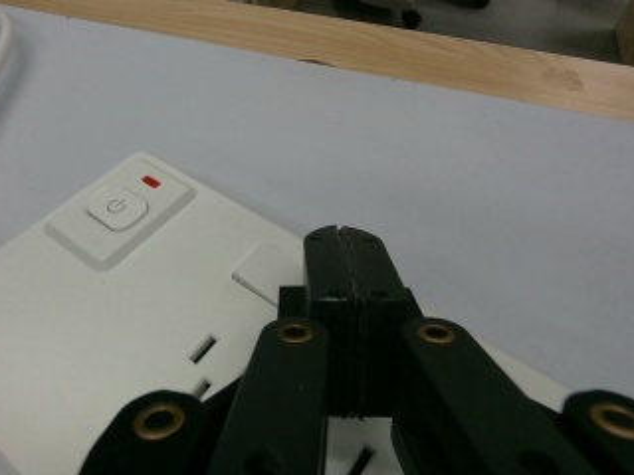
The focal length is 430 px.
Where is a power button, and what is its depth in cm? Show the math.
Position in the image: (117, 208)
Opposite edges: (105, 224), (127, 191)
Span in the image = sqrt((127 - 105)^2 + (224 - 191)^2) = 40 px
Real span: about 1.3 cm
Distance from the camera = focal length * real span / span in the image = 430 * 1.3 / 40 = 14.0 cm
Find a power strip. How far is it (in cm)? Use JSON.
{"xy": [115, 309], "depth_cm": 11.0}
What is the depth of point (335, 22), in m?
0.301
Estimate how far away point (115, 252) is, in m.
0.120
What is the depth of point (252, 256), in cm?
11.9
